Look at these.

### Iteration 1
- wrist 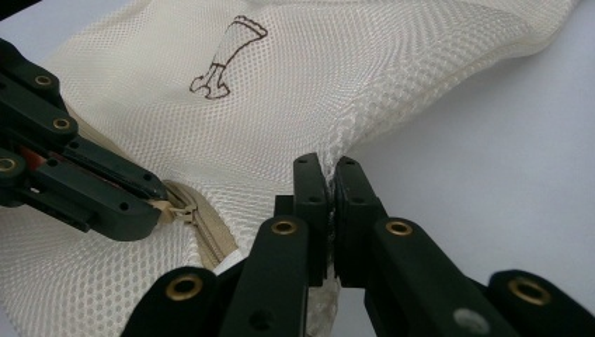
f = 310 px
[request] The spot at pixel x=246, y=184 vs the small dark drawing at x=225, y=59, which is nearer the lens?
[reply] Going with the spot at pixel x=246, y=184.
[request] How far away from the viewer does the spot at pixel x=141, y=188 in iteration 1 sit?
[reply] I'd say 12.5 centimetres.
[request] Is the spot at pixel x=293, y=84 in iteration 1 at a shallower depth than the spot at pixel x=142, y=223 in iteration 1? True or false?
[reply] false

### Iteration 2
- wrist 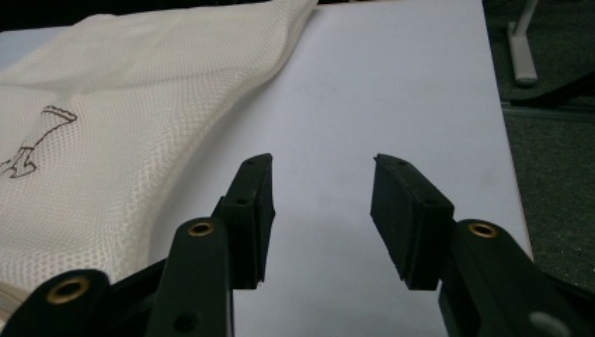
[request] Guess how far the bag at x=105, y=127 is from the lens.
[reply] 25.4 centimetres.
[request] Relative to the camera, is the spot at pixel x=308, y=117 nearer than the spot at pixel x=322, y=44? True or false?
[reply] true
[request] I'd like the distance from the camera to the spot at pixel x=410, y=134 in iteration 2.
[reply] Close to 20.6 centimetres.
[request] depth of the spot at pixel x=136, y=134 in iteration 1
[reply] The depth is 21.6 centimetres.
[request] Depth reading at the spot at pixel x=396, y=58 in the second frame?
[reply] It's roughly 27.1 centimetres from the lens.
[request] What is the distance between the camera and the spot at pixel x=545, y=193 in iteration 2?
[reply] The depth is 91.2 centimetres.
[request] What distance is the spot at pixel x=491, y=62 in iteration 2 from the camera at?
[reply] It's roughly 24.5 centimetres from the lens.
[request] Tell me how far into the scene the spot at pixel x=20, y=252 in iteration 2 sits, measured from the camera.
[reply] It's roughly 17.5 centimetres from the lens.
